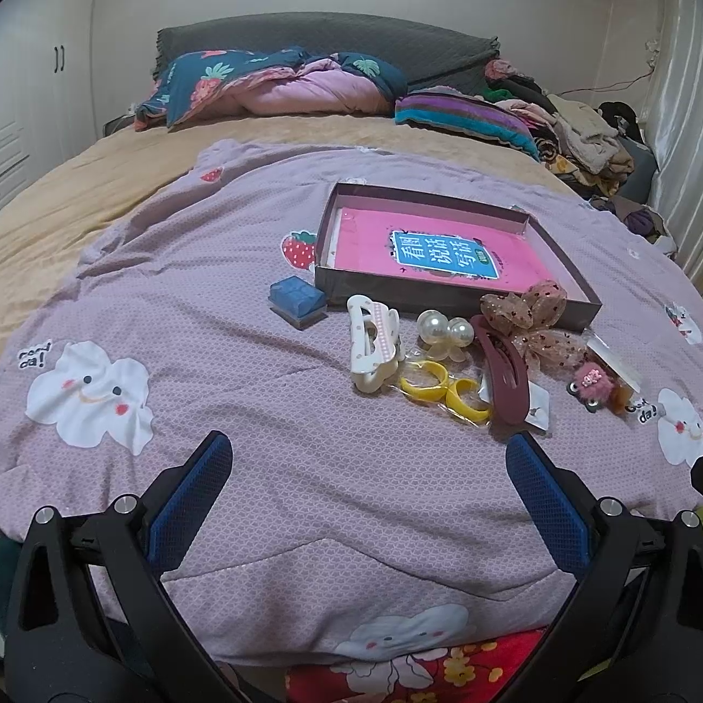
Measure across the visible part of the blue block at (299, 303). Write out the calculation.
Actual size ≈ 5.1 cm
Edge pixels: (273, 283), (320, 319)
Apparent size = √((320 − 273)² + (319 − 283)²) = 59 px
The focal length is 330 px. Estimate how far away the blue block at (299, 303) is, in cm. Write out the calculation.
Depth = focal length × actual size / apparent size = 330 × 5.1 / 59 = 28.5 cm
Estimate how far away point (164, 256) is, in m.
0.326
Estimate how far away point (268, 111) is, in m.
1.018
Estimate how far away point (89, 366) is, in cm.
21.0
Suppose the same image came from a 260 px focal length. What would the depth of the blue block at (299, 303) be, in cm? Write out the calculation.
Depth = focal length × actual size / apparent size = 260 × 5.1 / 59 = 22.5 cm
